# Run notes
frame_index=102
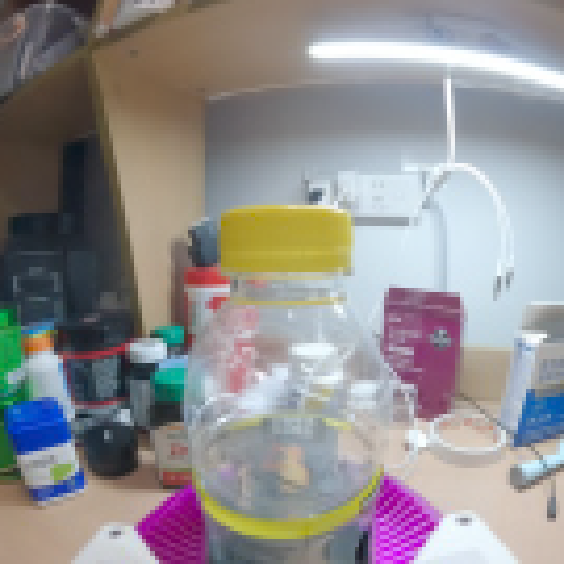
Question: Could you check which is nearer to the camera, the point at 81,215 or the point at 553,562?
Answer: point at 553,562

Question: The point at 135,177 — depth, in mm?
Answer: 419

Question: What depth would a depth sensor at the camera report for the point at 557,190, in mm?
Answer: 499

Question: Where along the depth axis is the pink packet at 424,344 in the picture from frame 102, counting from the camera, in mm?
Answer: 422

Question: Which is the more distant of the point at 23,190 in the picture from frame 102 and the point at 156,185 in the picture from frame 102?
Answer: point at 23,190 in the picture from frame 102

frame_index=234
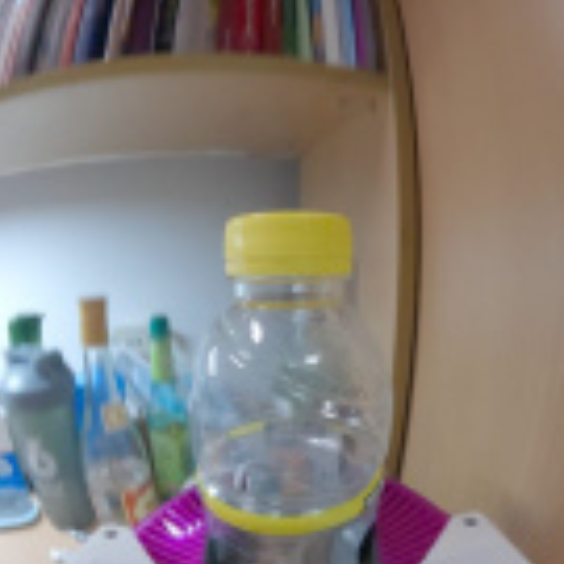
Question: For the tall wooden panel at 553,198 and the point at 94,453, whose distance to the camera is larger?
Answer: point at 94,453

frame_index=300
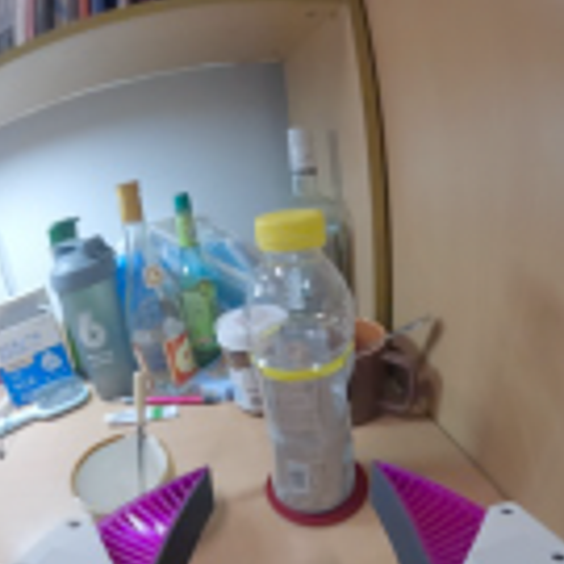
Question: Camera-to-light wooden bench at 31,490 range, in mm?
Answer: 289

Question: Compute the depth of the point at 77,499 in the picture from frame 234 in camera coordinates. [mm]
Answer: 319

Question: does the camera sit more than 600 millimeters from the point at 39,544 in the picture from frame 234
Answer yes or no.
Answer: No

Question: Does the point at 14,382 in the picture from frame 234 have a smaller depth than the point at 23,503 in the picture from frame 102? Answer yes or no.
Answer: No

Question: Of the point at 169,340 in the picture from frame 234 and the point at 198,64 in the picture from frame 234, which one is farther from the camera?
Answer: point at 169,340 in the picture from frame 234

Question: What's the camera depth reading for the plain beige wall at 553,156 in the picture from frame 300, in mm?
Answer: 171

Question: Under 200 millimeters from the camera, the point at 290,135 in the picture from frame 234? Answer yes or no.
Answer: No

